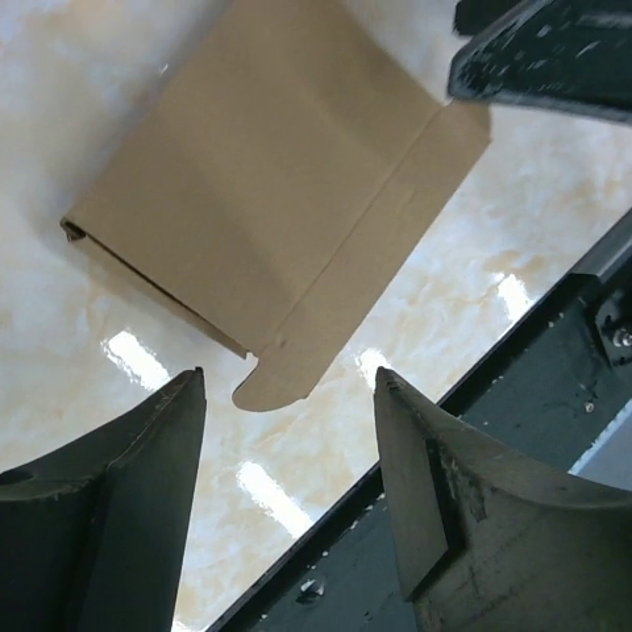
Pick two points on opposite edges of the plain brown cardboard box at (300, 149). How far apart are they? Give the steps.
Physical span: about 13.4 cm
Edges: (181, 314), (376, 45)
Span in the image = sqrt((376 - 181)^2 + (314 - 45)^2) = 332 px
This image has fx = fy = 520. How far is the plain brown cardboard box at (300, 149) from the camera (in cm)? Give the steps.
Depth = focal length * physical span / span in the image = 520 * 13.4 / 332 = 21.0 cm
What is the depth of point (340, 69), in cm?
20.0
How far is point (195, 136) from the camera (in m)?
0.179
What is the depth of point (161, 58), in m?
0.195
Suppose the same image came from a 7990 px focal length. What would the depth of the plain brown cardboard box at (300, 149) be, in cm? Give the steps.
Depth = focal length * physical span / span in the image = 7990 * 13.4 / 332 = 322.5 cm
